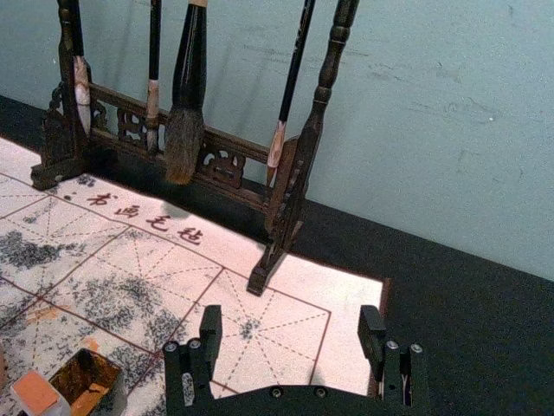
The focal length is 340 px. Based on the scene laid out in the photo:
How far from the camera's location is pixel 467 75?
32.6cm

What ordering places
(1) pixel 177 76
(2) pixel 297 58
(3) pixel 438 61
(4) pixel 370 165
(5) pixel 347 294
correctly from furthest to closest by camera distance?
1. (4) pixel 370 165
2. (3) pixel 438 61
3. (5) pixel 347 294
4. (1) pixel 177 76
5. (2) pixel 297 58

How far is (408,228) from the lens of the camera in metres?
0.414

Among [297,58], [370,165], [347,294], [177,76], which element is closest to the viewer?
[297,58]

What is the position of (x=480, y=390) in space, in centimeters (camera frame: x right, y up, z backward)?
(15.1, -13.3, -24.7)

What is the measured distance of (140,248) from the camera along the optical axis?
30.3 cm

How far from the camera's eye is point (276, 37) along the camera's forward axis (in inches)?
14.39

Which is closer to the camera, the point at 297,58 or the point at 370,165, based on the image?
the point at 297,58

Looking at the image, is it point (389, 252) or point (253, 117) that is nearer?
point (389, 252)

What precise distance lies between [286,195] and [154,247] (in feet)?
0.436

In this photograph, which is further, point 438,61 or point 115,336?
point 438,61

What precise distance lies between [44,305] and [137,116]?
0.178 m

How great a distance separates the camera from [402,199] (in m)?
0.400

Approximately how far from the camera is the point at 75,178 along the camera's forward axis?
1.232 feet

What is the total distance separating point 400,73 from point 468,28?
0.067 m

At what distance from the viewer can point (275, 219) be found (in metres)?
0.277

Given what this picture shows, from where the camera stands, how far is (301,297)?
0.960 feet

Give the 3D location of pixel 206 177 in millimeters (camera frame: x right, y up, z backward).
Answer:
(-63, 29, -316)

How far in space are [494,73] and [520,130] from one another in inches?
2.49

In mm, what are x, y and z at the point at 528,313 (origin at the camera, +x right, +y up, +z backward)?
(245, -102, -327)

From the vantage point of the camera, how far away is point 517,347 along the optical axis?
28.7 centimetres

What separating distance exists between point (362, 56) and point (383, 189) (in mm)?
149

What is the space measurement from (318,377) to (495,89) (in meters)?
0.308
